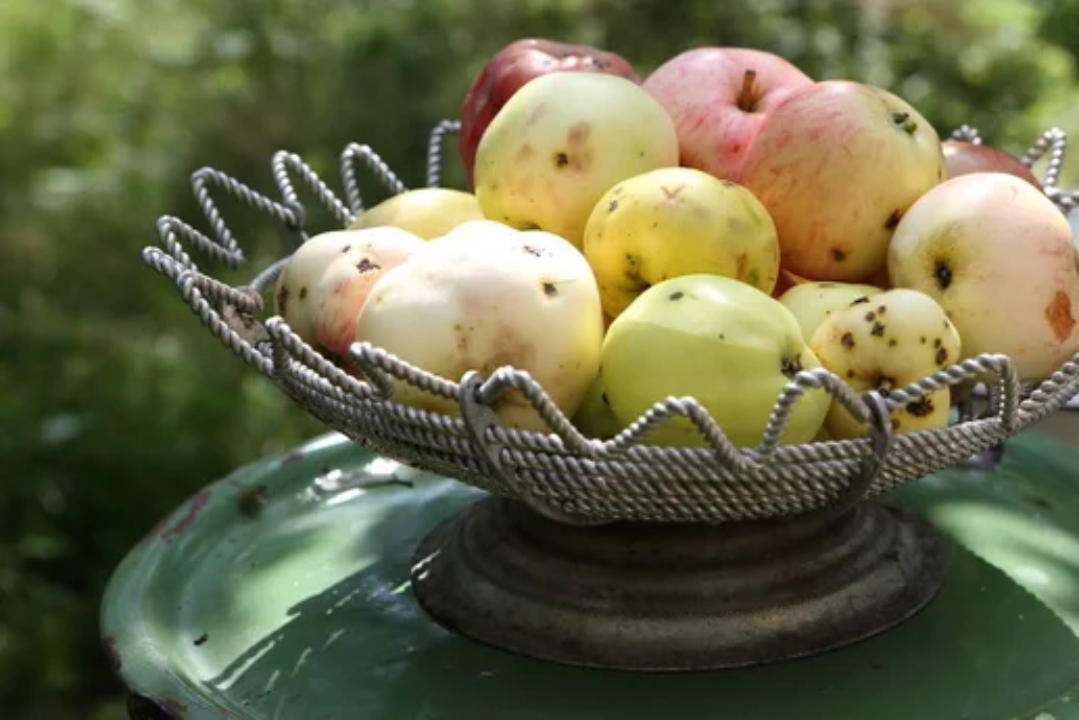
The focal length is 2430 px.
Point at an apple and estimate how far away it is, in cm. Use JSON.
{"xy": [491, 316], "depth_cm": 81.5}
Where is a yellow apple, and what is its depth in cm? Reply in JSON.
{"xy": [677, 234], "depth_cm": 84.8}
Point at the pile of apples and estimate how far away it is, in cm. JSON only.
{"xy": [696, 247], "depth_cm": 85.0}
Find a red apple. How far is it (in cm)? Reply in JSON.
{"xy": [842, 176], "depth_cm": 88.9}
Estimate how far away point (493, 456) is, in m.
0.774
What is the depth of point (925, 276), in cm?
86.7
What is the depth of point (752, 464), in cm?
76.7
